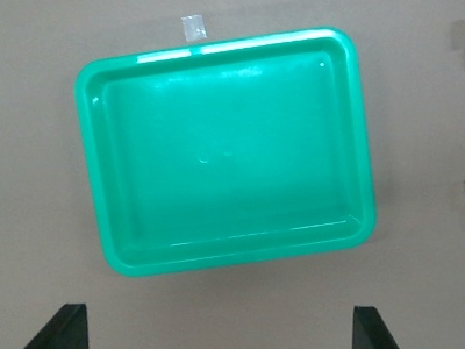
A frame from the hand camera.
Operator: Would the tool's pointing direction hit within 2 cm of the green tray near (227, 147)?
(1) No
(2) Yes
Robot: (1)
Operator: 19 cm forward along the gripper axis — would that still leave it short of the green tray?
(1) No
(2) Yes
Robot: (2)
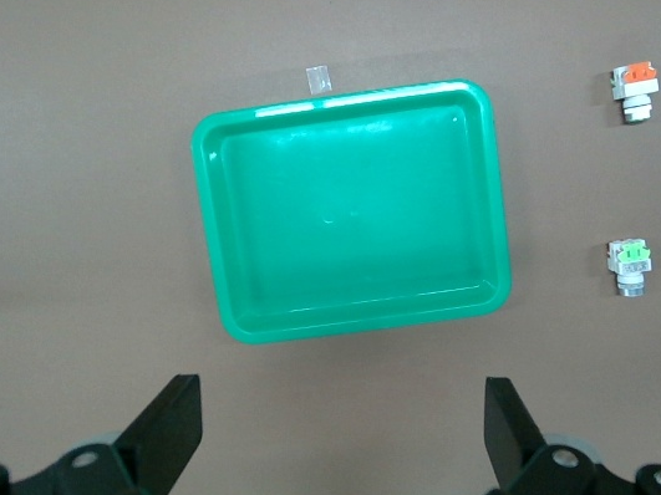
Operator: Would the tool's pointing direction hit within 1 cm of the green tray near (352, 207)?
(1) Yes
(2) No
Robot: (2)
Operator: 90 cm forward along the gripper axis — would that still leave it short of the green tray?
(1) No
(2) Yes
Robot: (1)
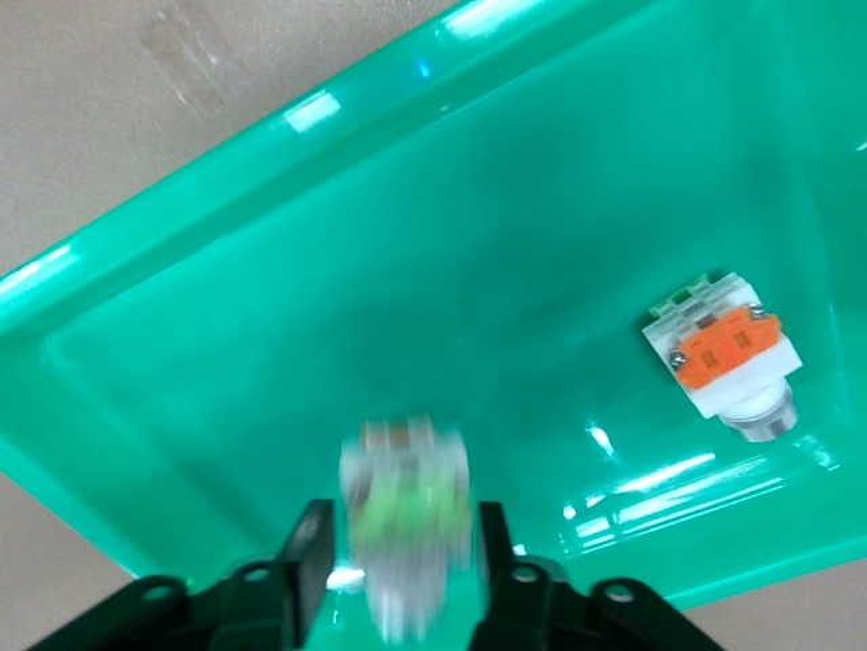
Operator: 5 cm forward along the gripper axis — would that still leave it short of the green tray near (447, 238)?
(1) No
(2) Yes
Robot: (1)
